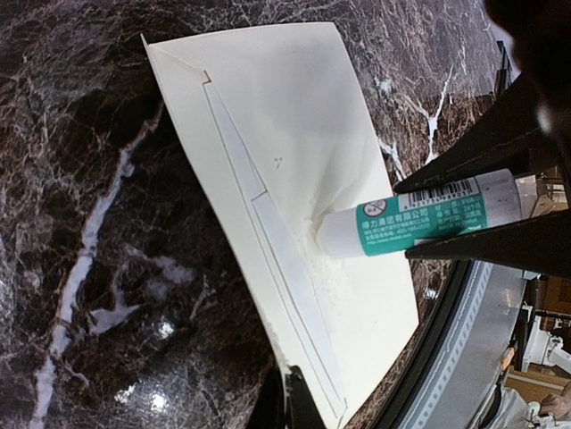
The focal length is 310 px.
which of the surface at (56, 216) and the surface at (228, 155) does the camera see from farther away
The surface at (228, 155).
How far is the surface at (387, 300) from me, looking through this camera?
Around 180 millimetres.
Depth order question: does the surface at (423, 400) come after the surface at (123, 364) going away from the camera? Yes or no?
Yes.
